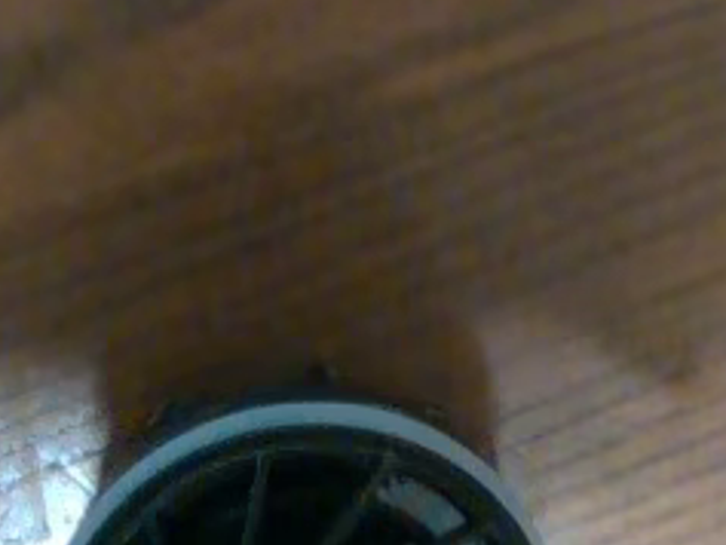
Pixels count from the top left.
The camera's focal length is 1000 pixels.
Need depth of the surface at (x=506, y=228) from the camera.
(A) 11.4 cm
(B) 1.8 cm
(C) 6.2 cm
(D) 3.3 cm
A
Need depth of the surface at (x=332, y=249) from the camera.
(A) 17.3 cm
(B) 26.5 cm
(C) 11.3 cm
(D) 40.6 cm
C
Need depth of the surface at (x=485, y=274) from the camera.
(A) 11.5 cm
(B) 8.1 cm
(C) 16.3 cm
A
